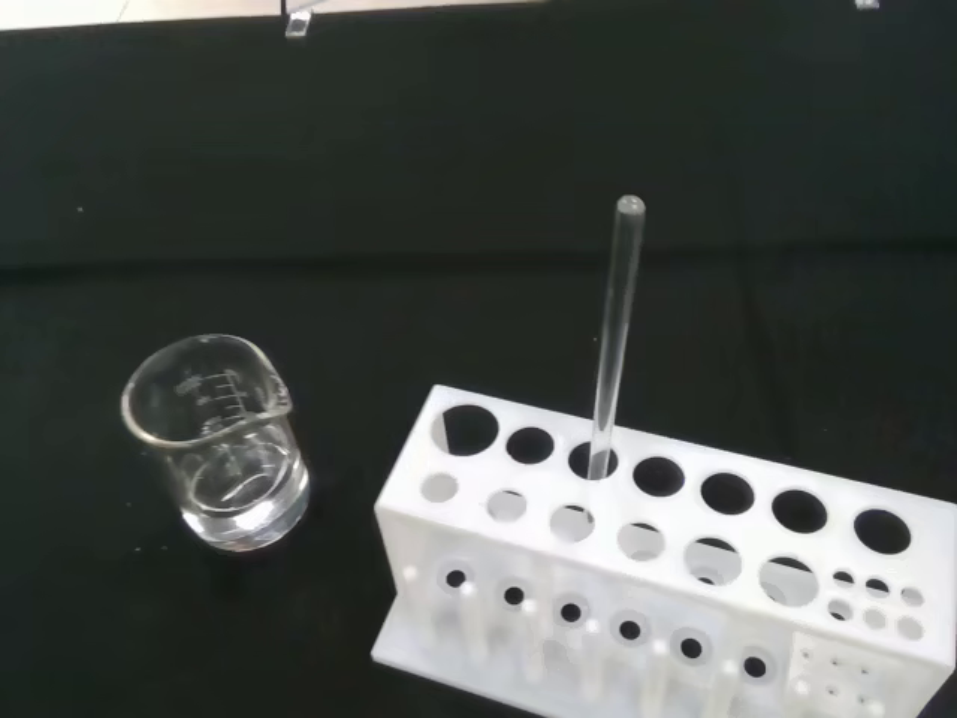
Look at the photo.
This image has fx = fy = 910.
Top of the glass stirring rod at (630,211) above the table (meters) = 0.244
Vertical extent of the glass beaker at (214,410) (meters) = 0.097
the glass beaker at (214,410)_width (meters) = 0.065
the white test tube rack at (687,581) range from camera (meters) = 0.352
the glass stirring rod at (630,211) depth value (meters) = 0.261
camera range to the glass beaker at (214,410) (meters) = 0.481
